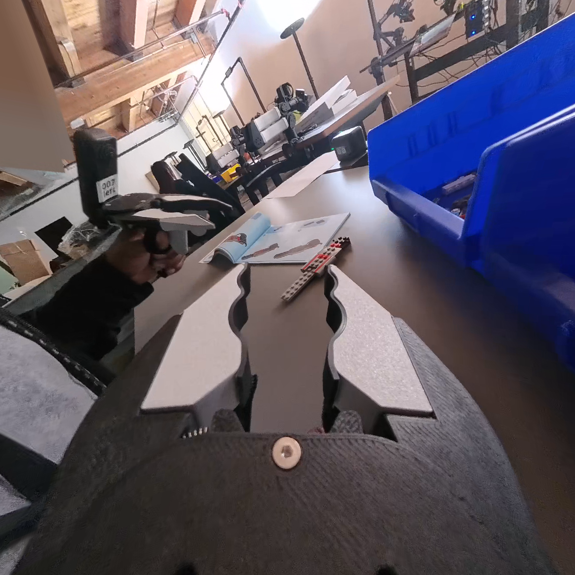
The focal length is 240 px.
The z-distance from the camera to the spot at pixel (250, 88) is 4.34m.
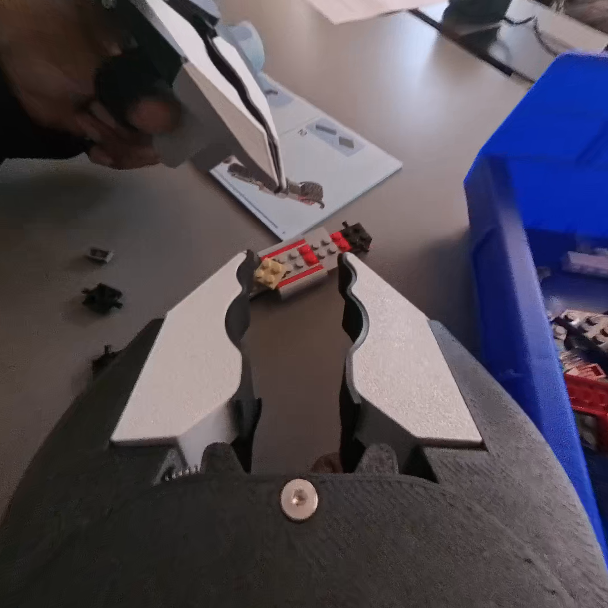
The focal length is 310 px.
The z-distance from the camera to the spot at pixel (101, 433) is 0.06m.
